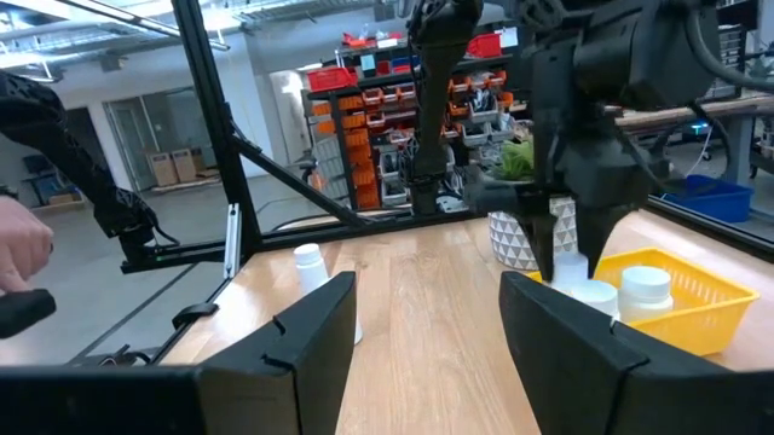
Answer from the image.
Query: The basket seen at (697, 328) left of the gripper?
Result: No.
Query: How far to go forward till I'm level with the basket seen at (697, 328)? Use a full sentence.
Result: The approach depth from the fingertips to the basket seen at (697, 328) is about 0.166 m.
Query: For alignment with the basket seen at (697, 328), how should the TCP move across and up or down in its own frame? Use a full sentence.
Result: In the gripper's own frame, pointing the fingers straight at the basket seen at (697, 328) calls for a shift of 0.236 m right and 0.136 m down.
